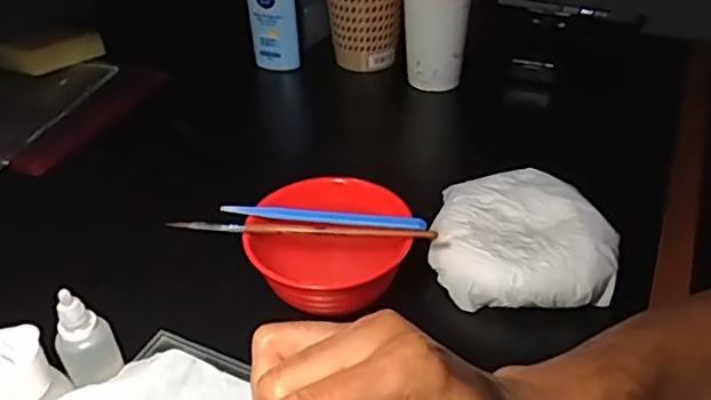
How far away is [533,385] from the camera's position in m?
0.290

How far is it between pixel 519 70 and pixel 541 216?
268 millimetres

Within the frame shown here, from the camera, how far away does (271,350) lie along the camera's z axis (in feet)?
0.881

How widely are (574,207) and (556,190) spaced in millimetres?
20

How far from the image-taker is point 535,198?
46.7cm

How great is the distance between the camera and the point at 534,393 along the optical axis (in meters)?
0.282

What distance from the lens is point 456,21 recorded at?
0.626 meters

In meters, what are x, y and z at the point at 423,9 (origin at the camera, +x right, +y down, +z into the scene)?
(0.064, -0.180, 0.623)

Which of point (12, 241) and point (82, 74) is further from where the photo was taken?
point (82, 74)

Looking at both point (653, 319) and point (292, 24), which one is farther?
point (292, 24)

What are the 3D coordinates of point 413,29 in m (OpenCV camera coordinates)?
(0.057, -0.169, 0.650)

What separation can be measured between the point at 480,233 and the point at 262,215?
0.149m

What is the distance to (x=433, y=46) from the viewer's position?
0.645 m

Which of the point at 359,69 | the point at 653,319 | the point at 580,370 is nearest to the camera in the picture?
the point at 580,370

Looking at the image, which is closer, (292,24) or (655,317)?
(655,317)

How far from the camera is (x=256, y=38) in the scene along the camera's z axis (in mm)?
723

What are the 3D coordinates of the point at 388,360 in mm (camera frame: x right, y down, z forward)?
(12, 57, 233)

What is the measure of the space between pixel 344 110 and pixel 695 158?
0.373m

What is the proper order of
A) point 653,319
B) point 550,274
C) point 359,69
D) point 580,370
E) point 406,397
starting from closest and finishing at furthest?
point 406,397
point 580,370
point 653,319
point 550,274
point 359,69

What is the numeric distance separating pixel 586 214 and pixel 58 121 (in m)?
0.488

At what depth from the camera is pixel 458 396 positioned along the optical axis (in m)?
0.236

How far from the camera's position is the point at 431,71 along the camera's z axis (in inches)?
26.13

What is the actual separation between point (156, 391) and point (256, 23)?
1.484 ft
